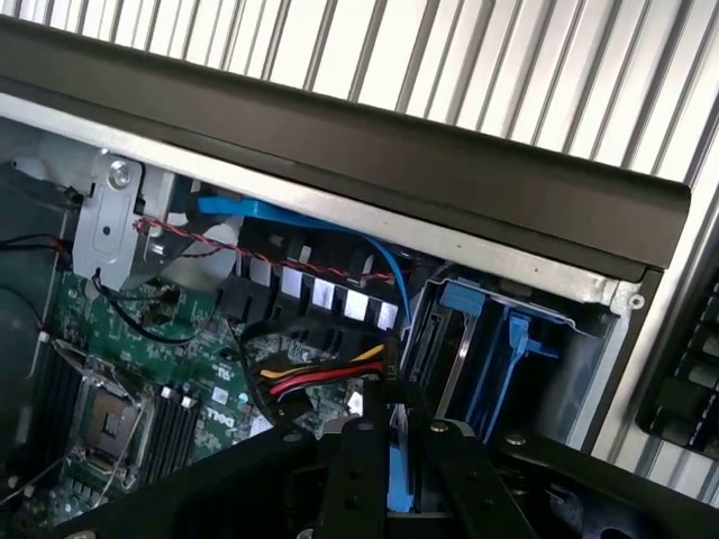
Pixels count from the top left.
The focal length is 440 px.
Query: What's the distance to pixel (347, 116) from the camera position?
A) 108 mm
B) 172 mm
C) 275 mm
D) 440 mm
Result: B) 172 mm
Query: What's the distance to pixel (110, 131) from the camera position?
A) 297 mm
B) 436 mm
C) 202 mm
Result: C) 202 mm
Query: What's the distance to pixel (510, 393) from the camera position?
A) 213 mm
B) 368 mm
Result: A) 213 mm
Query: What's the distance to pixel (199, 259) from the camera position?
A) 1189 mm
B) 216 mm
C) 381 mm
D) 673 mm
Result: C) 381 mm
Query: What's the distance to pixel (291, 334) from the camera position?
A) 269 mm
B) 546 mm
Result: A) 269 mm
